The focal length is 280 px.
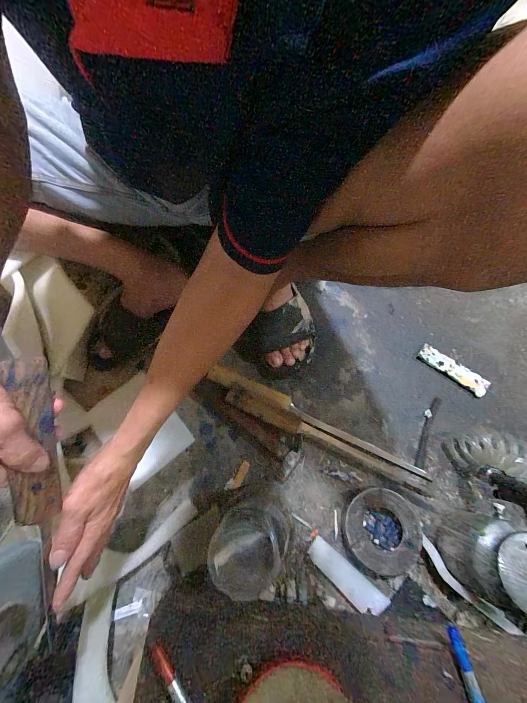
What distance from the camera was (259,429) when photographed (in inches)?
19.39

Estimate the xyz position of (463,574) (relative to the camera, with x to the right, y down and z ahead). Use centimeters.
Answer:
(27.0, 30.1, 38.2)

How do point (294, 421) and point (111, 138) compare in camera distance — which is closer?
point (111, 138)

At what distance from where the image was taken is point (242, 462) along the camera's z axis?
485mm

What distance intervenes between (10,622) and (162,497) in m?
0.228

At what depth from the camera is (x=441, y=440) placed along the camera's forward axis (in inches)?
19.46

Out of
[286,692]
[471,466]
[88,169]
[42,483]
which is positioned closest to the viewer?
[286,692]

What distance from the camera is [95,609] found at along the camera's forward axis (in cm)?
39.2

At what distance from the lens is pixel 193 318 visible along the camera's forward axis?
0.296 m

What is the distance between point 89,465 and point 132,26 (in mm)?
342

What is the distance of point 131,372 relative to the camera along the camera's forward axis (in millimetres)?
541

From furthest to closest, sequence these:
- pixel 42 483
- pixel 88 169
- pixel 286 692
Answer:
pixel 88 169
pixel 42 483
pixel 286 692

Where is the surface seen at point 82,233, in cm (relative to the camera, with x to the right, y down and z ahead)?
(-28.4, -18.5, 44.4)

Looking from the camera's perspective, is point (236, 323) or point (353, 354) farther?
point (353, 354)

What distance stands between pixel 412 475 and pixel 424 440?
65 mm

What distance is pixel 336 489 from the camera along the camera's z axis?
47.1cm

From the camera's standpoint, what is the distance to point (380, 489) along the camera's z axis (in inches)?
17.66

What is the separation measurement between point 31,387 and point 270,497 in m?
0.369

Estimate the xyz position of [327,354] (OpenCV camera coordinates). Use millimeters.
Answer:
(127, 5, 566)

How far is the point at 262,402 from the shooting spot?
0.503 m

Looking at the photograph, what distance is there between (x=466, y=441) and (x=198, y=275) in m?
0.501

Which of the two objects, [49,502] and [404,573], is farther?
[404,573]

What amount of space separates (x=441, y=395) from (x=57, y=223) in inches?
27.76
